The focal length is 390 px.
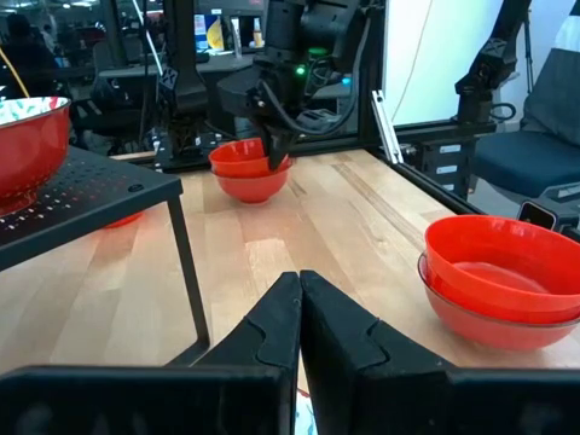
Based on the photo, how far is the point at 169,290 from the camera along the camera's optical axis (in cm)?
39.7

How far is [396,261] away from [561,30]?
2020 millimetres

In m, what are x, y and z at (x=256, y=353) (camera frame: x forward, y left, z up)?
(0.061, 0.005, -0.021)

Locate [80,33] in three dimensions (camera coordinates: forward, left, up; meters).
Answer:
(2.437, 1.357, 1.192)

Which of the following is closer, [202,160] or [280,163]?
[280,163]

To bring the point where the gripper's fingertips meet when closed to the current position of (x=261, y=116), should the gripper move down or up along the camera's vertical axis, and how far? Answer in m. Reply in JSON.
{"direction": "up", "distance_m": 0.144}

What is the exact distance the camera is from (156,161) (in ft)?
2.34

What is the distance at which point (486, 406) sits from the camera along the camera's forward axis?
0.04 meters

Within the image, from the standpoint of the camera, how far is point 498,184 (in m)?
1.65

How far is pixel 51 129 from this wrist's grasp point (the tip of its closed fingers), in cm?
18.2

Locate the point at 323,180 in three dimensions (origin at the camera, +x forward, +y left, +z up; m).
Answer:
(0.661, -0.054, 0.061)

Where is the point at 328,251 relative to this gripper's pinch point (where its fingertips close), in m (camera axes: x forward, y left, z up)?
(0.343, -0.040, -0.019)

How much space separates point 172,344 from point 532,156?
177.6 cm

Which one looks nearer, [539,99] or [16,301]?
[16,301]

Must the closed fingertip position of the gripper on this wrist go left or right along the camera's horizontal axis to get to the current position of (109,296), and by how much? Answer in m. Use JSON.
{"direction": "left", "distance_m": 0.190}

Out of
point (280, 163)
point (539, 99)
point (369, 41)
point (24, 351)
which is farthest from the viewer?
point (539, 99)

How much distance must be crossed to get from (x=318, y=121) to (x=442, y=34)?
10.061 feet

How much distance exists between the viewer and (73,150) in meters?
0.33

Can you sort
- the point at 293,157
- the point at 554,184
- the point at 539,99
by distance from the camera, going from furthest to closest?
the point at 539,99, the point at 554,184, the point at 293,157

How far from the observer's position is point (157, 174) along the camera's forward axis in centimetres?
26.5

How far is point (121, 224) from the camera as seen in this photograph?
54.4cm

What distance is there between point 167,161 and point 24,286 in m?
0.36

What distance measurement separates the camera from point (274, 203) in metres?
0.59

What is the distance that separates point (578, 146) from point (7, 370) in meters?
2.10

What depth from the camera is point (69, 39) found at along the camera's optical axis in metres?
2.43

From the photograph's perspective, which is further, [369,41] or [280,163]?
[369,41]

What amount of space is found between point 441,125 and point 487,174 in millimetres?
970
